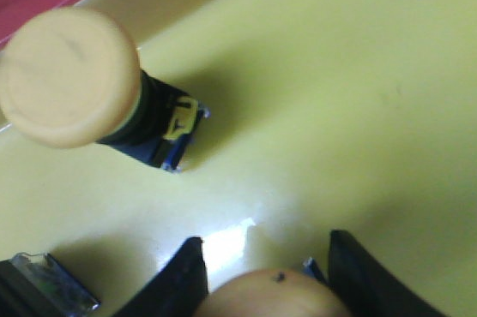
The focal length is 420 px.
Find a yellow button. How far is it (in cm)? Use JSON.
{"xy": [69, 72], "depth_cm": 11.2}
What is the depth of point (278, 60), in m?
0.186
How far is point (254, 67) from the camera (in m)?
0.187
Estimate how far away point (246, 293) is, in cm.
9.1
